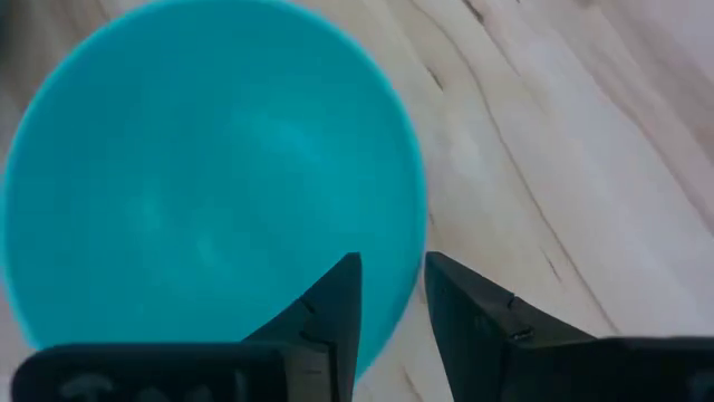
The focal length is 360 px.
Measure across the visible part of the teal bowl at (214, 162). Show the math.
Real span ≈ 14.7 cm
Edges: (8, 163), (424, 195)
Apparent span = √((424 − 8)² + (195 − 163)²) = 417 px
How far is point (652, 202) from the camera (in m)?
0.170
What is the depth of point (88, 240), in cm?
15.1
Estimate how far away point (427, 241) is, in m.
0.183
